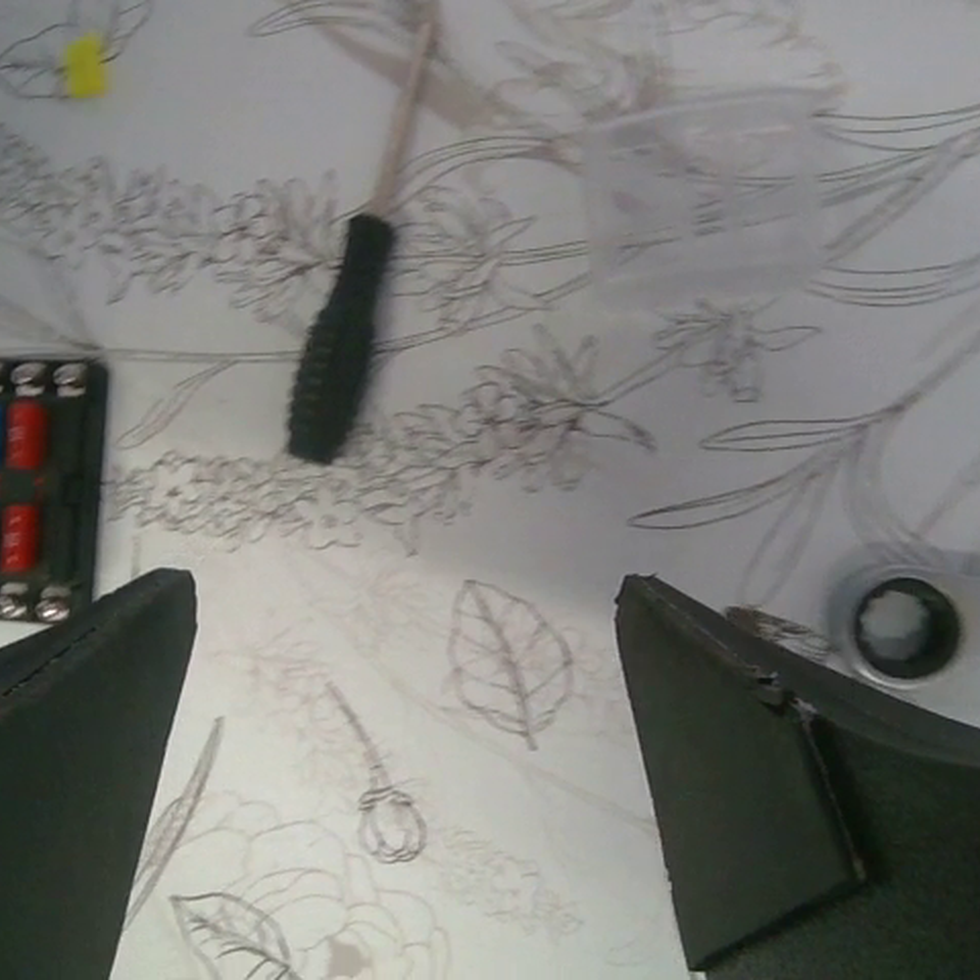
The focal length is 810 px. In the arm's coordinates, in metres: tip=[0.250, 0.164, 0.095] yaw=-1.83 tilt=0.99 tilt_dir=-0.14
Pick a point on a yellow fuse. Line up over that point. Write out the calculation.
Yellow fuse: at (86, 52)
Going straight down, the gripper lands at: (454, 585)
Offset right in the image ≈ -0.123 m
Offset up in the image ≈ 0.178 m
Image right, in the arm's axes = (cos(yaw), sin(yaw)) = (cos(-1.83), sin(-1.83)) = (-0.256, -0.967)
Image up, in the arm's axes = (-sin(yaw), cos(yaw)) = (0.967, -0.256)
Move = offset right · image right + offset up · image up = -0.123 · (-0.256, -0.967) + 0.178 · (0.967, -0.256) = (0.204, 0.073) m
Goal = tip + move = (0.250, 0.164) + (0.204, 0.073) = (0.454, 0.237) m
Distance to move = √(0.204² + 0.073²) = 0.217 m
Lined up before the move (within 0.02 m)? 0.217 ≥ 0.02, so no
